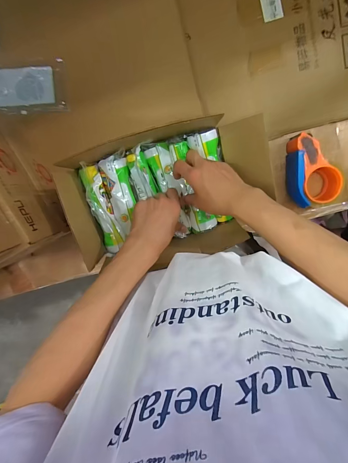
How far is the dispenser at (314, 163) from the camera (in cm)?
56.3
